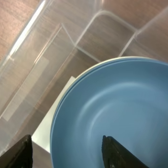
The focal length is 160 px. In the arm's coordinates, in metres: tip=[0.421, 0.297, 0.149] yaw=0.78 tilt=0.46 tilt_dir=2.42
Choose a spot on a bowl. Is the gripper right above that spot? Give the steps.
Bowl: pixel (140, 109)
Where the gripper would land: (74, 115)
Offset right in the image ≈ 0.093 m
Offset up in the image ≈ 0.005 m
Image right, in the arm's axes = (cos(yaw), sin(yaw)) = (cos(0.78), sin(0.78)) = (0.711, 0.703)
Image up, in the arm's axes = (-sin(yaw), cos(yaw)) = (-0.703, 0.711)
Move = offset right × image right + offset up × image up = 0.093 × (0.711, 0.703) + 0.005 × (-0.703, 0.711) = (0.063, 0.069) m
New position = tip + move = (0.421, 0.297) + (0.063, 0.069) = (0.484, 0.366) m
Length of the move = √(0.063² + 0.069²) = 0.093 m
Lined up (within 0.02 m)? 0.093 ≥ 0.02, so no
